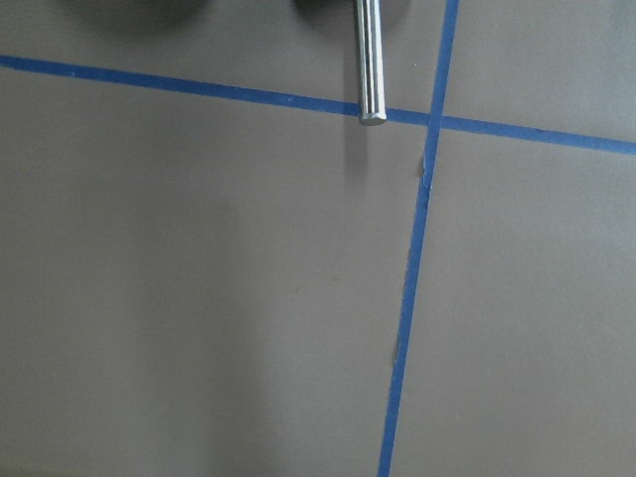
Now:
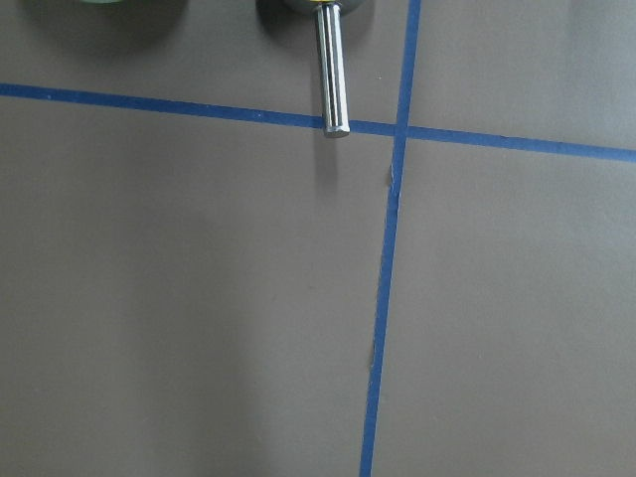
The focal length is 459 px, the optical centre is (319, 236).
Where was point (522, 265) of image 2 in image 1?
[553, 264]
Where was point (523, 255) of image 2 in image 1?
[555, 253]
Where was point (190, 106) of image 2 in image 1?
[218, 88]
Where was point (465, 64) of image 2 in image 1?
[504, 53]
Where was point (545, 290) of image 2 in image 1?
[575, 290]
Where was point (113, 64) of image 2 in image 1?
[140, 41]
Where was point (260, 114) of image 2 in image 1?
[290, 99]
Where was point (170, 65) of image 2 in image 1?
[199, 44]
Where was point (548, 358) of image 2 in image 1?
[575, 359]
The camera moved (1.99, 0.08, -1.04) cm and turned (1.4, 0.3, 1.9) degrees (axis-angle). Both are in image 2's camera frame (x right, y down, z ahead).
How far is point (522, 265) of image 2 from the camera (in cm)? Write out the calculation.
In image 1: (553, 264)
Lens distortion: small
Corrected for the turn = (553, 264) rotated by (-1.4, -0.3, -1.9) degrees = (551, 267)
Parallax in x = 551 - 522 = 29 px
Pixels from centre = 551 - 319 = 232 px
Depth = (focal length * move right - pixels from centre * move ahead) / parallax = (459 * 1.99 - 232 * (-1.04)) / 29 = (913.41 - (-241.28)) / 29 = 1154.69 / 29 = 39.8 cm
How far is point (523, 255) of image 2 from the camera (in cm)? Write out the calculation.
In image 1: (555, 253)
Lens distortion: small
Corrected for the turn = (555, 253) rotated by (-1.4, -0.3, -1.9) degrees = (553, 256)
Parallax in x = 553 - 523 = 30 px
Pixels from centre = 553 - 319 = 234 px
Depth = (focal length * move right - pixels from centre * move ahead) / parallax = (459 * 1.99 - 234 * (-1.04)) / 30 = (913.41 - (-243.36)) / 30 = 1156.77 / 30 = 38.6 cm
